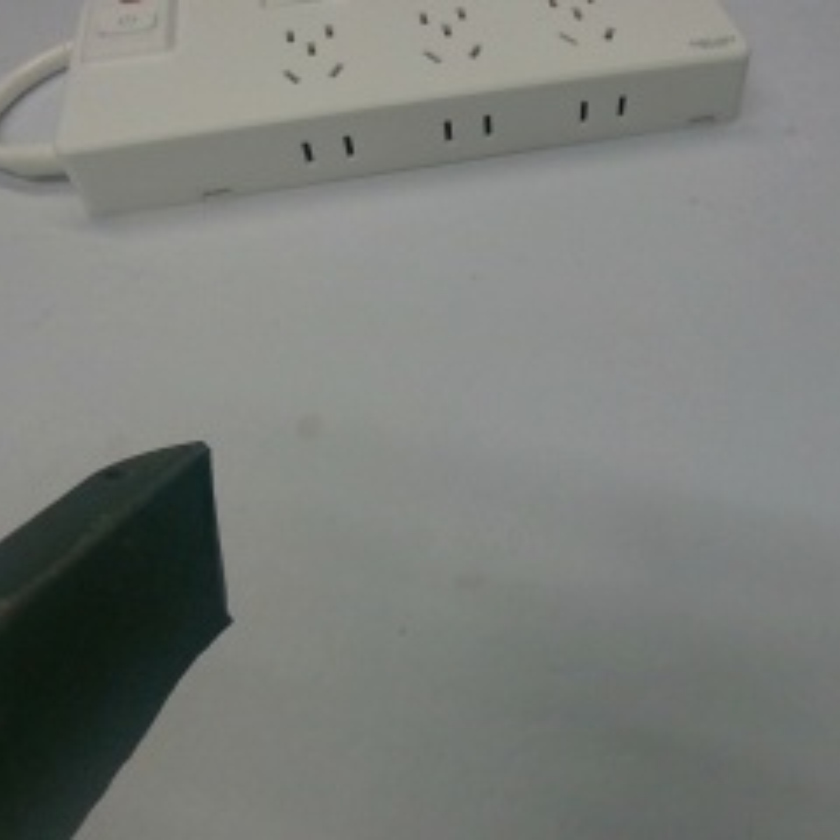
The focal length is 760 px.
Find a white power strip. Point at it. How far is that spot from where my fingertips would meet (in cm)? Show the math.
Where the fingertips would meet: pixel (576, 463), depth ~ 11.2 cm
White power strip: pixel (232, 96), depth ~ 22.9 cm
Forward = object depth - fingertip depth = 22.9 - 11.2 = 11.7 cm
Right of the fingertips ~ -9.5 cm
Down from the fingertips ~ -10.4 cm
Total distance = sqrt(forward**2 + right**2 + down**2) = sqrt(11.7**2 + (-9.5)**2 + (-10.4)**2) = 18.3 cm
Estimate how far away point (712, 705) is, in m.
0.152
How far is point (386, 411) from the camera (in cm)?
19.3
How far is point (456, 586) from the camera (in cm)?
16.7
